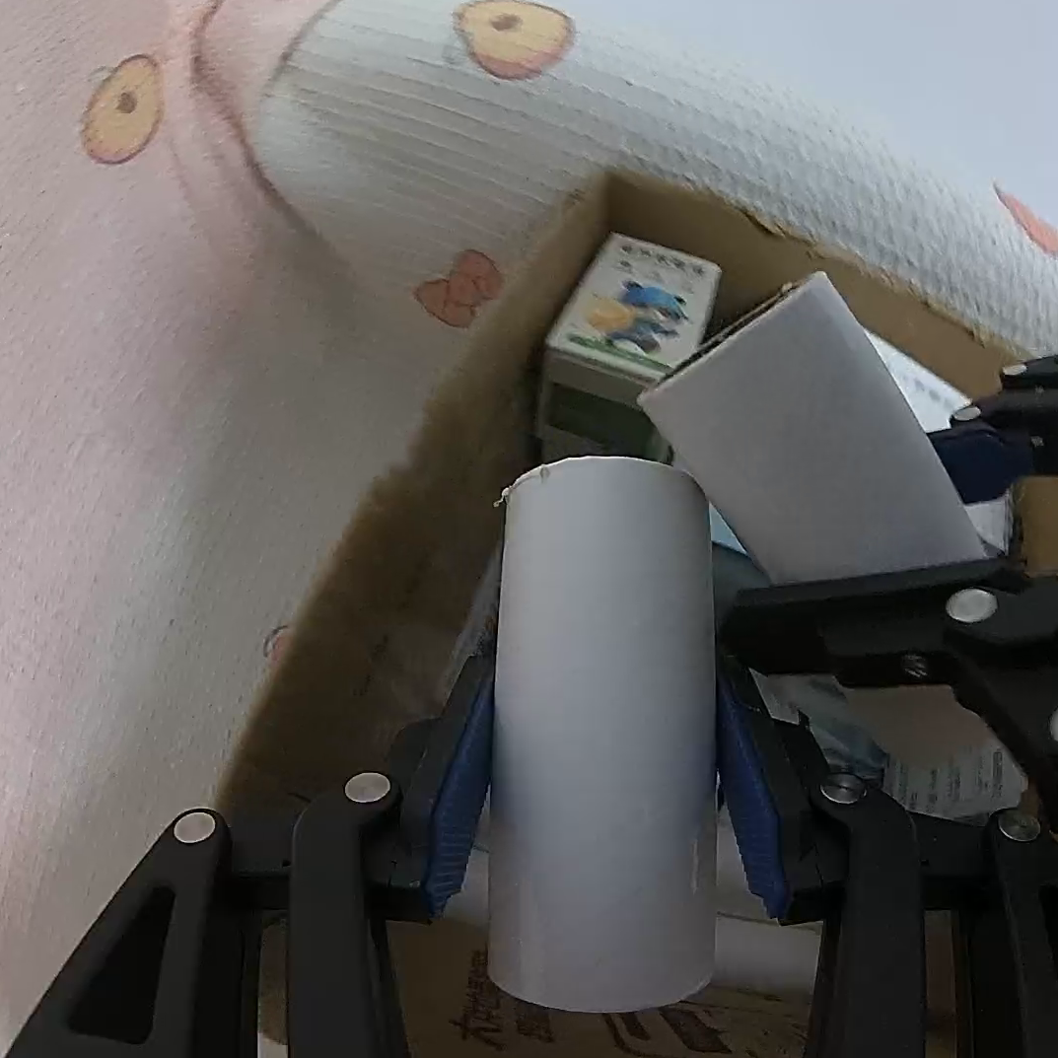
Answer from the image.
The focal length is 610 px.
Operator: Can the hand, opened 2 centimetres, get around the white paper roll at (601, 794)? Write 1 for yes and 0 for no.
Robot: 0
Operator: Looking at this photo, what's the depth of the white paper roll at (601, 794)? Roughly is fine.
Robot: around 4 inches
